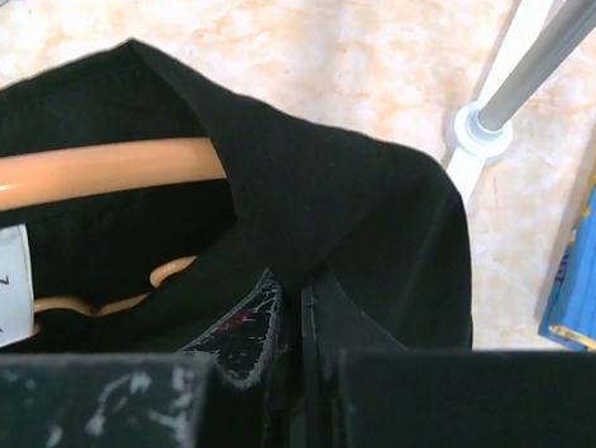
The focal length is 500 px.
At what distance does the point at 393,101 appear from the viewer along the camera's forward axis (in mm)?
493

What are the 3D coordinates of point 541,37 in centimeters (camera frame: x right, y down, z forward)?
(16.2, -12.4, 31.9)

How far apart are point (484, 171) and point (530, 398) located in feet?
1.558

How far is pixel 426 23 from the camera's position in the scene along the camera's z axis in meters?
0.515

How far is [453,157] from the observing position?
1.499 feet

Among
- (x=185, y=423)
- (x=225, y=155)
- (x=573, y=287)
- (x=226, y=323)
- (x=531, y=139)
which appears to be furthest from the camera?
(x=531, y=139)

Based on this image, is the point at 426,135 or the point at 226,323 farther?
the point at 426,135

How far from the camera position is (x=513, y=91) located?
0.373m

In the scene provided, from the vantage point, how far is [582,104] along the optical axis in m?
0.491

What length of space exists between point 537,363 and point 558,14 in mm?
332

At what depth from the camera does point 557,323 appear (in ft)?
1.344

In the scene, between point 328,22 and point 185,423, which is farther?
point 328,22

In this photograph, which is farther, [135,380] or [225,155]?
[225,155]

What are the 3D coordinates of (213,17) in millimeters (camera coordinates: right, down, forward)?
(-89, -218, 518)

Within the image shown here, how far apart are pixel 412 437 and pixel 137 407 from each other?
0.018m

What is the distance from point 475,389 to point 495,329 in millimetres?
445

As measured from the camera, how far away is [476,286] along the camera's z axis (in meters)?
0.448

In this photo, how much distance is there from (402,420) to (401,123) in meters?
0.479

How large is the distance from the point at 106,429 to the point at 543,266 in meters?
0.483

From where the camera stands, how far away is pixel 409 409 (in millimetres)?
32

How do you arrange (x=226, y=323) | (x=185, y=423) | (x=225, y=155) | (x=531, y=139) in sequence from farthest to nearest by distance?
(x=531, y=139) > (x=225, y=155) > (x=226, y=323) > (x=185, y=423)

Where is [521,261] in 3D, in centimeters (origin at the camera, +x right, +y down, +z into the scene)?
(20.5, 3.4, 45.4)

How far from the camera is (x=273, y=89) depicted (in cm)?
49.7
